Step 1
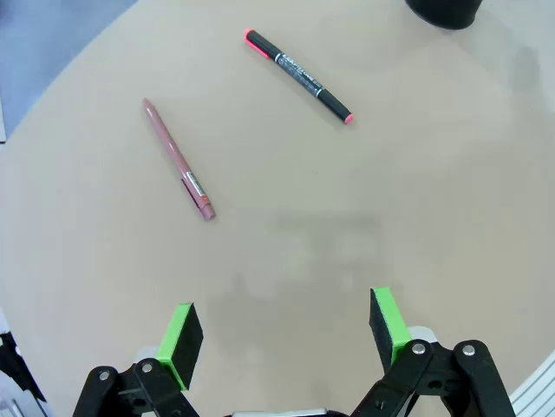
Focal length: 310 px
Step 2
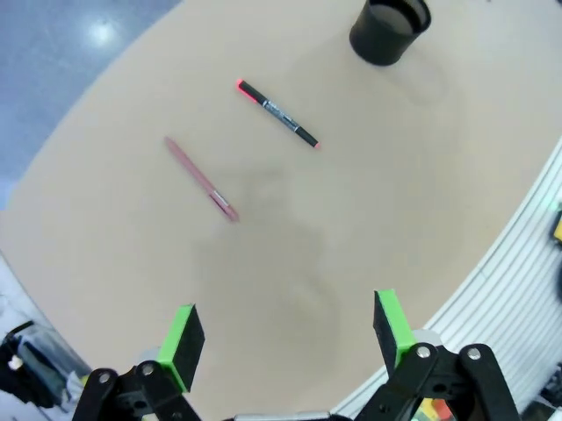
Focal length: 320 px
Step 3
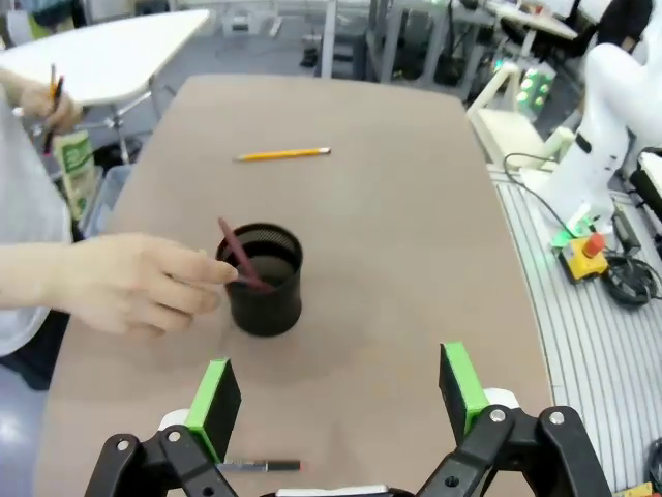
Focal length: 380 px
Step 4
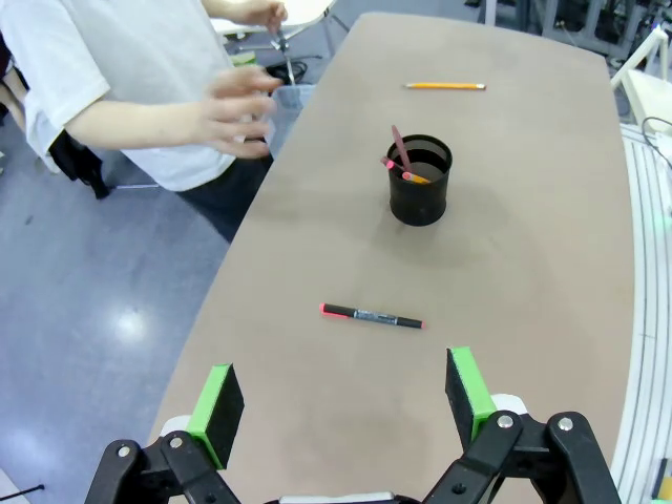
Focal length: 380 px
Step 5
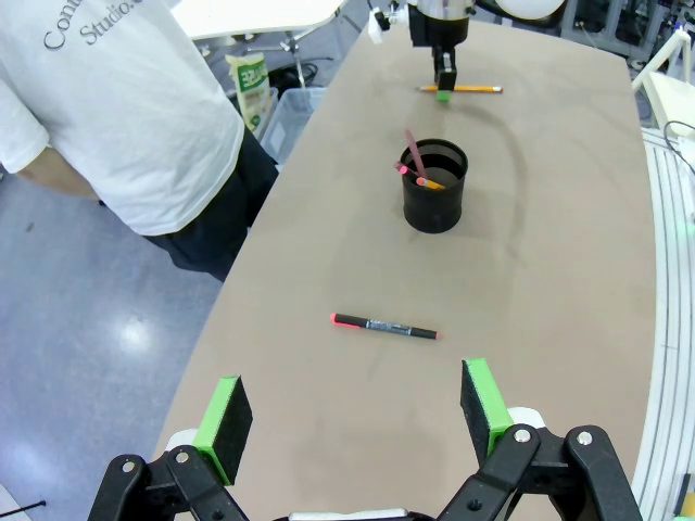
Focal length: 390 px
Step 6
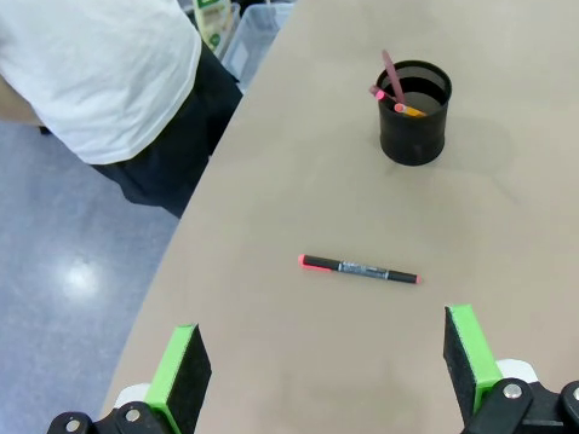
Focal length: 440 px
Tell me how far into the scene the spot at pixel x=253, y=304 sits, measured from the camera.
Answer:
49.5 cm.
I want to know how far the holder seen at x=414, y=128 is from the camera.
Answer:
45.4 cm.
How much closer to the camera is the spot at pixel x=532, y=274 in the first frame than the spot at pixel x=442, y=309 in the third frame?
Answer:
23.4 cm.
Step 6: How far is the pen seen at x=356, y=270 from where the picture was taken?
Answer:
47.6 cm.
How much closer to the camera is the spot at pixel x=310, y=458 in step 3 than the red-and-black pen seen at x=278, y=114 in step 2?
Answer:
6.0 cm.
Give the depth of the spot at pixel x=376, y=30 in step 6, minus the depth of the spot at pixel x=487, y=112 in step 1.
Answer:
39.2 cm.
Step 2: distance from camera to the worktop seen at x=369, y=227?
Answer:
41.5 cm.
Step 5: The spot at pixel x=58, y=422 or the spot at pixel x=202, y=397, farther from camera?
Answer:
The spot at pixel x=58, y=422.
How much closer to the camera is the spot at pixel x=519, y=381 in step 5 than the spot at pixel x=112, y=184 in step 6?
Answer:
145.6 cm.
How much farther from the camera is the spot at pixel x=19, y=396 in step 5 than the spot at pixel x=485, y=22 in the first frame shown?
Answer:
137.5 cm.
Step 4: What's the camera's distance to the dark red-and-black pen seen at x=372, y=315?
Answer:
47.7 cm.
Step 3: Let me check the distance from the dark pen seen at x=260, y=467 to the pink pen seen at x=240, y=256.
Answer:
20.6 cm.
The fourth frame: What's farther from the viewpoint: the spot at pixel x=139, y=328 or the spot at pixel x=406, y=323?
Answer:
The spot at pixel x=139, y=328.
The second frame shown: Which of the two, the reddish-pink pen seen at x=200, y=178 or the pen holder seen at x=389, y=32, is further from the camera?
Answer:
The reddish-pink pen.
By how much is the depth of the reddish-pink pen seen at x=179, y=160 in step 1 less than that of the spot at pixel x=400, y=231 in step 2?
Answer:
14.5 cm.
